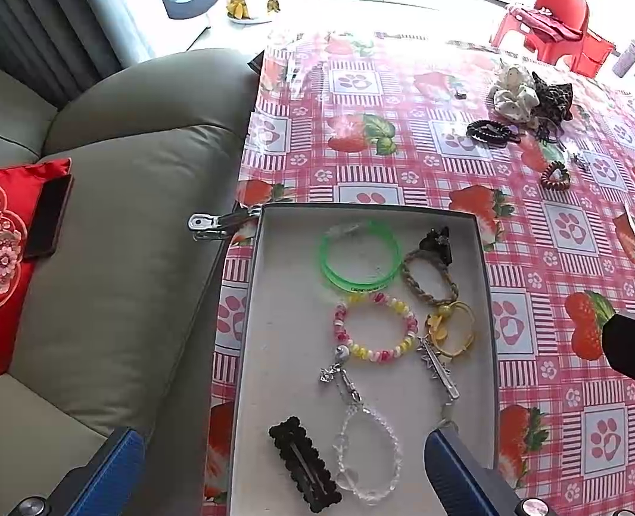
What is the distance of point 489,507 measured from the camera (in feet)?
0.214

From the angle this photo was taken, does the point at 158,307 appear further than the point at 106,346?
Yes

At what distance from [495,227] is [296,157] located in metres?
0.241

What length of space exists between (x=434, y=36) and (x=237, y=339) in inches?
25.28

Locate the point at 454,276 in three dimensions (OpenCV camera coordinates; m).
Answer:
(0.133, 0.014, 0.340)

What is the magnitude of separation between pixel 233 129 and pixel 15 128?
1.872ft

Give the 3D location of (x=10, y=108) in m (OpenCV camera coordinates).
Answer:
(-0.719, -0.420, 0.614)

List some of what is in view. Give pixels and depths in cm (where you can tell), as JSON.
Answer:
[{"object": "pink-yellow beaded bracelet", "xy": [375, 326]}, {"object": "black snap clip", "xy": [307, 466], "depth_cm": 25.9}, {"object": "braided brown bracelet", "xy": [429, 278]}, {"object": "green sofa", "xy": [101, 278], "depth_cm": 46.4}, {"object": "yellow bracelet", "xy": [453, 329]}, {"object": "clear bead bracelet", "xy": [369, 457]}]

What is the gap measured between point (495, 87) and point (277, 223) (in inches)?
15.94

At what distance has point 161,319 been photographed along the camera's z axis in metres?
0.467

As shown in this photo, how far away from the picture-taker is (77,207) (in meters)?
0.526

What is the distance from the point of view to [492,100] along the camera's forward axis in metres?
0.488

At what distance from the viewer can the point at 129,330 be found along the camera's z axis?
17.26 inches

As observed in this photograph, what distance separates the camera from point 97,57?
2.314 feet

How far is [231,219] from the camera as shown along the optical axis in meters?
0.401

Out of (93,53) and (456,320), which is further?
(93,53)

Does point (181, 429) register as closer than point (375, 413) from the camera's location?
No

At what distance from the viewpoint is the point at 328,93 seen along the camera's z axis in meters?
0.489
